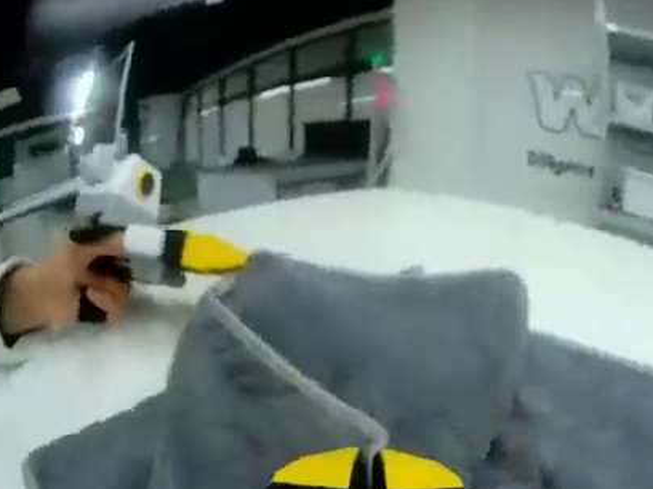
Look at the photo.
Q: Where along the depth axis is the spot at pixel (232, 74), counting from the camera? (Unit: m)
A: I'd estimate 4.753 metres.
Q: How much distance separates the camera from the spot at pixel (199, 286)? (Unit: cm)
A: Close to 34.7 centimetres.
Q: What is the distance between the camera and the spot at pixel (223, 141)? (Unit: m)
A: Depth: 5.127 metres.
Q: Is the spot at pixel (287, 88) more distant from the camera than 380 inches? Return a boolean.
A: False
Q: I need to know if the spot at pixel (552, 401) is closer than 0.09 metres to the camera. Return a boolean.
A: False
